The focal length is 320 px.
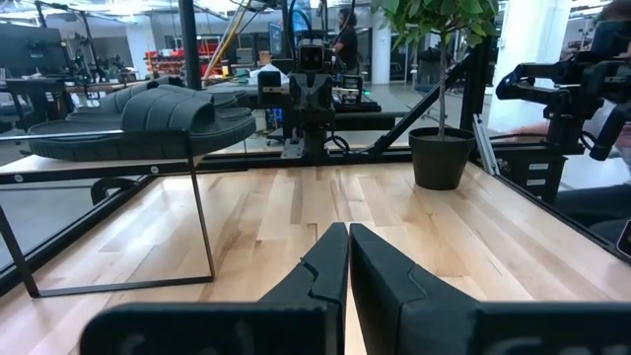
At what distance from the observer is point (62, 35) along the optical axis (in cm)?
349.9

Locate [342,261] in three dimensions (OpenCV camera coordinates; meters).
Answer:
(0.006, 0.019, 0.076)

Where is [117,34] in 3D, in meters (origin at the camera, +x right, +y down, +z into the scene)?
(-2.391, -1.750, 3.769)

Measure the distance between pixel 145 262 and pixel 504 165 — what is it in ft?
2.640

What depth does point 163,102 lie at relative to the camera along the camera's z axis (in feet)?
1.209

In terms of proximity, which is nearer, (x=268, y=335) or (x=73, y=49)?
(x=268, y=335)

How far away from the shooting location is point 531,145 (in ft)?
2.624

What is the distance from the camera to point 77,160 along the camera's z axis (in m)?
0.368

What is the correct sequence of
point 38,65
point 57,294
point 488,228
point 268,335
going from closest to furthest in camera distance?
1. point 268,335
2. point 57,294
3. point 488,228
4. point 38,65

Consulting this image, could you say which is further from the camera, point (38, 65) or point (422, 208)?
point (38, 65)

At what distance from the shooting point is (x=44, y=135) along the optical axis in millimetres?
368

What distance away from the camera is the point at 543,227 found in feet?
1.674

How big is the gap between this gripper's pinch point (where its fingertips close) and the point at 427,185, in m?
0.593

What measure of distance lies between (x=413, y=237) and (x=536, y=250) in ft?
0.565

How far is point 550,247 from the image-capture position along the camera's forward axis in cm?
46.2

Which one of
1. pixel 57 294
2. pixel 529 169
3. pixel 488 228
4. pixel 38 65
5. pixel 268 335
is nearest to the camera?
pixel 268 335

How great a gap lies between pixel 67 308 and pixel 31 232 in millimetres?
190

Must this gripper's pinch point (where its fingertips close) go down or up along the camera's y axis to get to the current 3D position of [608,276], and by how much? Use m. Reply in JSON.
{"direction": "down", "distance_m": 0.103}

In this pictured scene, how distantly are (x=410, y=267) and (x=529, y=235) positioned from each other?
0.525 m

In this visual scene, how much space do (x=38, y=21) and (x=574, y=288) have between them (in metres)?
4.805

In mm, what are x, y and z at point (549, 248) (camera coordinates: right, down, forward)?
(337, 98, 460)

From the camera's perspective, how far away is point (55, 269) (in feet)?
1.495

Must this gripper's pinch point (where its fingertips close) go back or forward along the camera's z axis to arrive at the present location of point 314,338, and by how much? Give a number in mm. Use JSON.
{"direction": "back", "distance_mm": 73}

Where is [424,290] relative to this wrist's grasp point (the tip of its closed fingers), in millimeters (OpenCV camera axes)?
(11, 2, -47)

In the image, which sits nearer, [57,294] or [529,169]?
[57,294]

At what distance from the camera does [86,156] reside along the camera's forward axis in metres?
0.364

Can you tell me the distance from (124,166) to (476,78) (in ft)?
2.456
